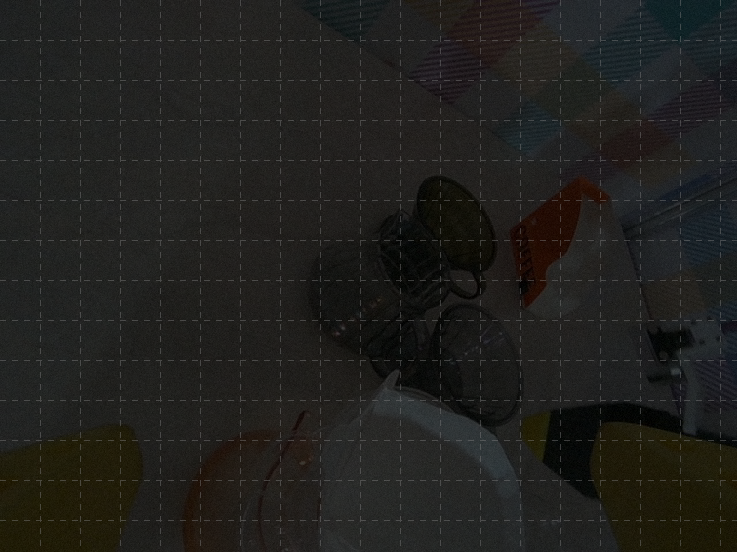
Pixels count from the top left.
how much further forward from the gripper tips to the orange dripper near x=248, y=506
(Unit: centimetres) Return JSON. {"result_cm": 13.9}
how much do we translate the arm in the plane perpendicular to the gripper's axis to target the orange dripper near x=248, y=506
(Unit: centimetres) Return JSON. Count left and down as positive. {"left_cm": 7.8, "down_cm": 20.3}
